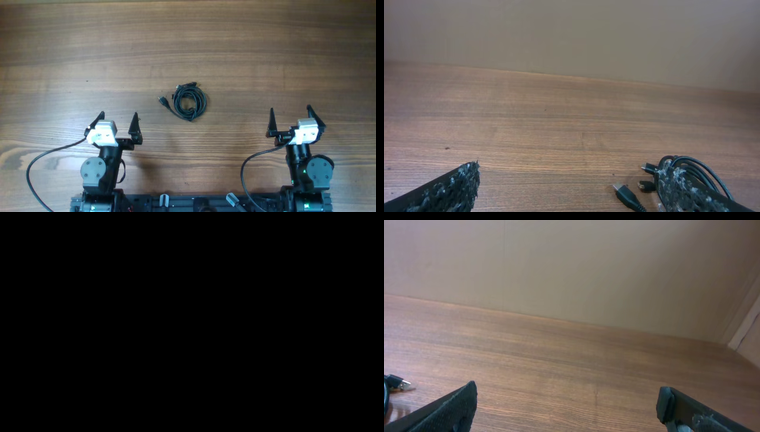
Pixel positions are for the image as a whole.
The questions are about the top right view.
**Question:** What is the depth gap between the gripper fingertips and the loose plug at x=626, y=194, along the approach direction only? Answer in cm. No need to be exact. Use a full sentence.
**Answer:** Moving straight along its axis, the tool tip reaches the level of the loose plug at x=626, y=194 after 11 centimeters.

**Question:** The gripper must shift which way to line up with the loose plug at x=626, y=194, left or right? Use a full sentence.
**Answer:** The lateral correction needed for the loose plug at x=626, y=194 is to the right.

